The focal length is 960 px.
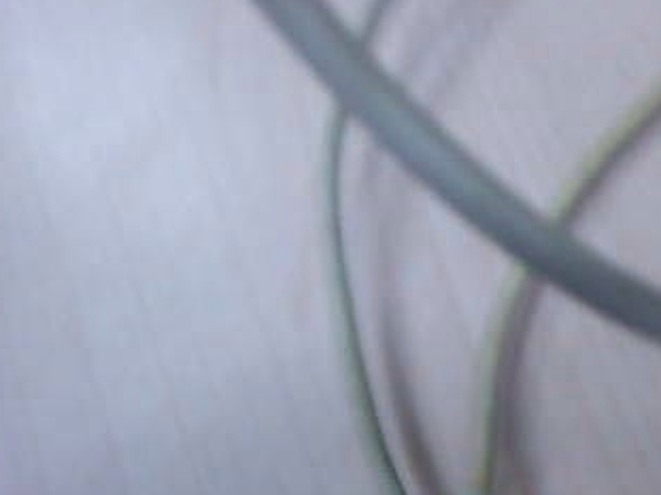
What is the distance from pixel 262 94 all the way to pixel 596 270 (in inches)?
2.85

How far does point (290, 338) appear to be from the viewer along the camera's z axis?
0.164 meters

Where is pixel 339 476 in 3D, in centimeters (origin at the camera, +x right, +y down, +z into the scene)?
(0.1, 3.7, 15.3)

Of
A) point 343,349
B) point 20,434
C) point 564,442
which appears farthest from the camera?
point 20,434

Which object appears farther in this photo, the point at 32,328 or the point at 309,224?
the point at 32,328

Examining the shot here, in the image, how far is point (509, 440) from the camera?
142mm

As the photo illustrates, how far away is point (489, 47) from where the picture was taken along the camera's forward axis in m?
0.162

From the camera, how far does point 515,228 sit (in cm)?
14.8

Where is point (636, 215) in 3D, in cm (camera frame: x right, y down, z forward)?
(4.6, -0.5, 14.3)

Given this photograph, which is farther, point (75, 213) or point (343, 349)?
point (75, 213)

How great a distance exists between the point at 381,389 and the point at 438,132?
4.3 cm

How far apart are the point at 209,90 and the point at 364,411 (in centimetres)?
7.0

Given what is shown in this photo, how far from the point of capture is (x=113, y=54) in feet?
0.658

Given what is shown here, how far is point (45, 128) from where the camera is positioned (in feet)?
0.668

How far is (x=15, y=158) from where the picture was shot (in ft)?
0.673

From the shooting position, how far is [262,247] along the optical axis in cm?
17.2

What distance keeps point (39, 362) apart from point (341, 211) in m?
0.066

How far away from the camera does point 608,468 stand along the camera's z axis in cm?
13.4

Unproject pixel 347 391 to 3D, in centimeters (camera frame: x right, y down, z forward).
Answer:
(0.3, 2.4, 15.6)

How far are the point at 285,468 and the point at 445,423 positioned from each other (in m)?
0.029

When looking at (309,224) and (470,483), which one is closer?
(470,483)

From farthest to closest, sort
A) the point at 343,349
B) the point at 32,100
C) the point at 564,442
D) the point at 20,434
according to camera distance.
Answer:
1. the point at 32,100
2. the point at 20,434
3. the point at 343,349
4. the point at 564,442
